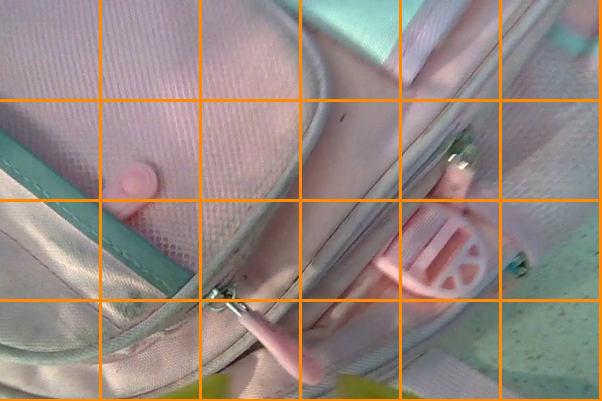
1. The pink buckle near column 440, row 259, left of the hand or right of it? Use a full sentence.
The pink buckle near column 440, row 259 lies to the gripper's right.
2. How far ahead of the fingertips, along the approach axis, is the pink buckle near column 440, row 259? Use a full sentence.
The approach-axis offset between the TCP and the pink buckle near column 440, row 259 is 0.067m.
